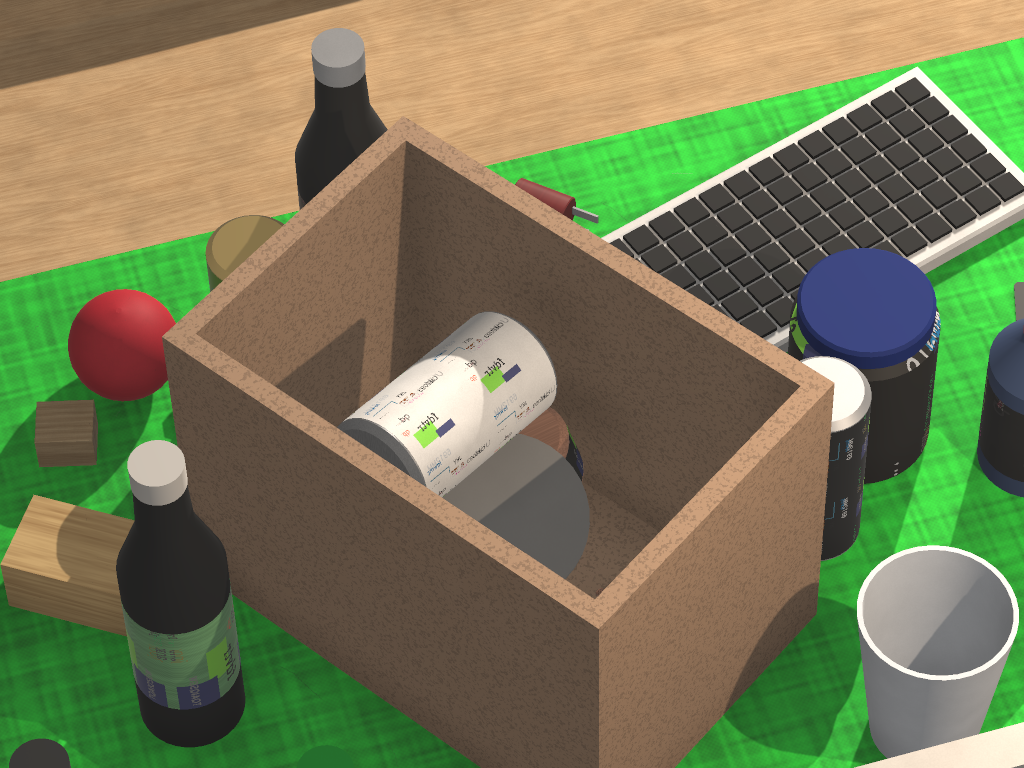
- I'd like the distance from the camera to the cup @ (932, 635).
(A) 1.03m (B) 0.48m (C) 4.72m (D) 2.21m
- D
- what depth is the jar @ (880, 340) at
(A) 2.23m (B) 1.09m
- A
- What's the depth to the bottle @ (178, 607)?
(A) 2.11m (B) 4.04m (C) 14.79m (D) 7.73m
- A
